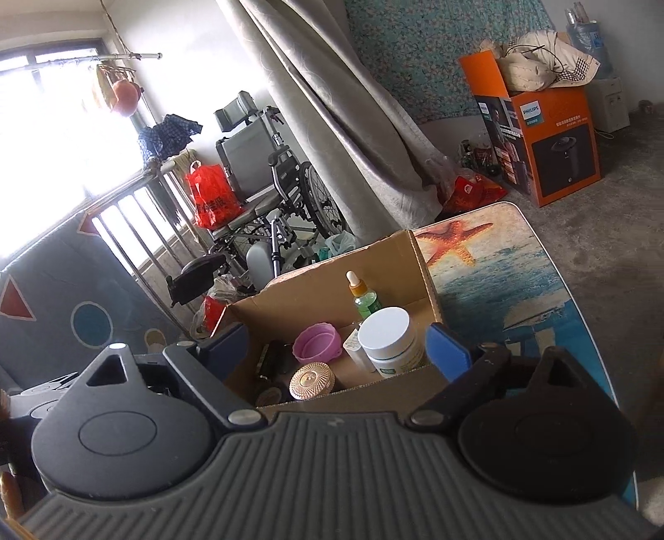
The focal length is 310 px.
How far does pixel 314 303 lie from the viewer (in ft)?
1.55

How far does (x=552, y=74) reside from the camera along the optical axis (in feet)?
2.95

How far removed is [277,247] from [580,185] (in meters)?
1.47

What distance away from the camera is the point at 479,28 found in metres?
1.42

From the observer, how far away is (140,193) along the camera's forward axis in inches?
64.95

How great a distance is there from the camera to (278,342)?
0.52m

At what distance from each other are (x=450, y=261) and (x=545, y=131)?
3.446ft

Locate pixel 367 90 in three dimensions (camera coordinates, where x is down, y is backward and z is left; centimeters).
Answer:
(-71.2, -122.7, -12.9)

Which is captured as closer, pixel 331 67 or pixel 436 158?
pixel 331 67

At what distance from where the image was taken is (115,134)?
173.7 cm

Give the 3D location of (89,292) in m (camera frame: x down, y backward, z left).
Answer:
(0.184, -1.110, 1.167)

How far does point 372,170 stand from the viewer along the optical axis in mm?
1308

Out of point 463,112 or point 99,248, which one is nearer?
point 99,248

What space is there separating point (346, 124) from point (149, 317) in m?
1.37

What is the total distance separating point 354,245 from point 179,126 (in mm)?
1155

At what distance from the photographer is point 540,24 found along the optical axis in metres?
1.29

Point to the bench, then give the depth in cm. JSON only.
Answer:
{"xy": [519, 266], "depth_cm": 40.4}

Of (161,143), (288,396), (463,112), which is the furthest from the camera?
(463,112)
